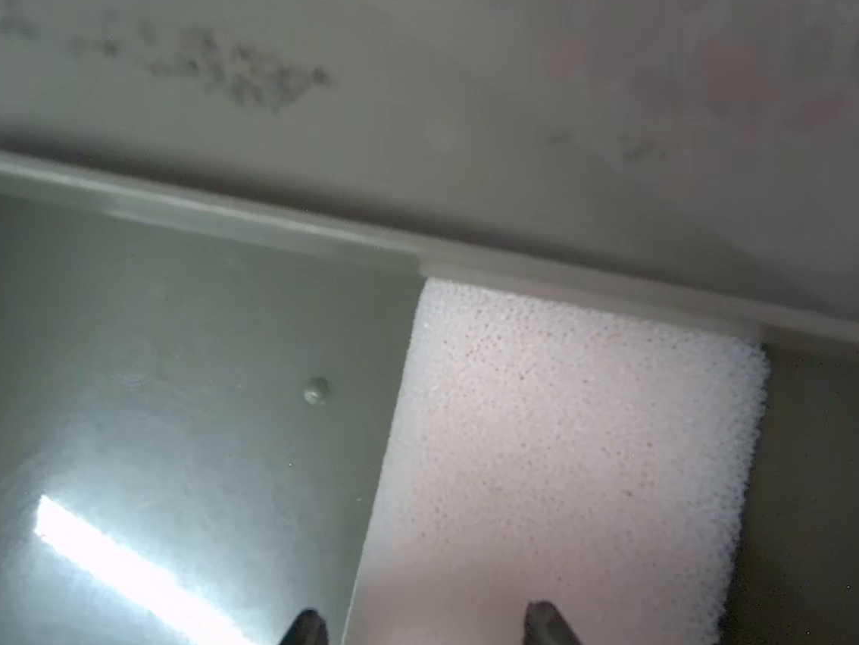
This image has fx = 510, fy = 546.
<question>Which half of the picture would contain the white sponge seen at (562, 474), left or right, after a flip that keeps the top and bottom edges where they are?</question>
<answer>Left</answer>
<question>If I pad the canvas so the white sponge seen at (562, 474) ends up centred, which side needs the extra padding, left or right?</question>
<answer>Right</answer>
